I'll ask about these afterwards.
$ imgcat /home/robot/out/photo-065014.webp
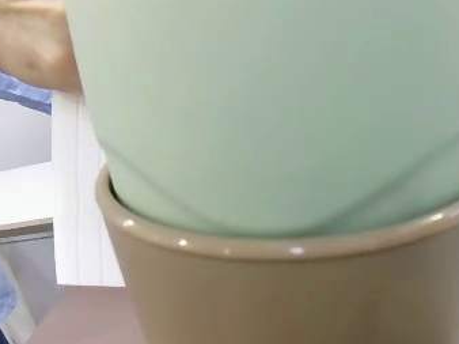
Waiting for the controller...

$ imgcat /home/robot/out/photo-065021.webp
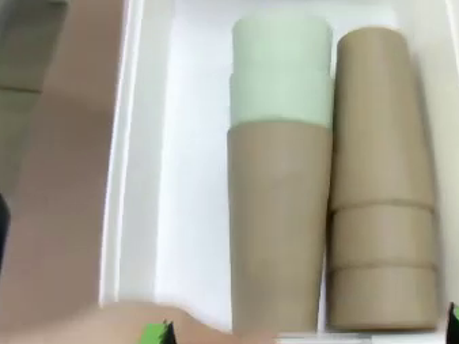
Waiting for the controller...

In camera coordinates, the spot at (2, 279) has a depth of 53 centimeters.
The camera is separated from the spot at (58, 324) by 51 centimeters.
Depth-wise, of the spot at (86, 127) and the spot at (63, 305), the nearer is the spot at (63, 305).
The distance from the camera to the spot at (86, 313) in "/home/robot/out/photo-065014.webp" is 62 centimeters.
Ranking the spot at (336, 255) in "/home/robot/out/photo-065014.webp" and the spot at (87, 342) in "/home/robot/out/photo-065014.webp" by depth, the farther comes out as the spot at (87, 342) in "/home/robot/out/photo-065014.webp".
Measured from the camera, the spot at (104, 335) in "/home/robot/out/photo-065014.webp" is 57 centimeters away.
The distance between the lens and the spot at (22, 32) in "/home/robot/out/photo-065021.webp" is 157 centimeters.
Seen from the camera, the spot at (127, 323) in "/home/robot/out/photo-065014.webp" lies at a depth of 59 centimeters.
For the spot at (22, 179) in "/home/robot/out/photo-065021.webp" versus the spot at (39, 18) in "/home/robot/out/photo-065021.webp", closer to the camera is the spot at (22, 179) in "/home/robot/out/photo-065021.webp".
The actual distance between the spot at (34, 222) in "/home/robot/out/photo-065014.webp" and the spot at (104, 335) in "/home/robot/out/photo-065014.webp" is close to 67 centimeters.
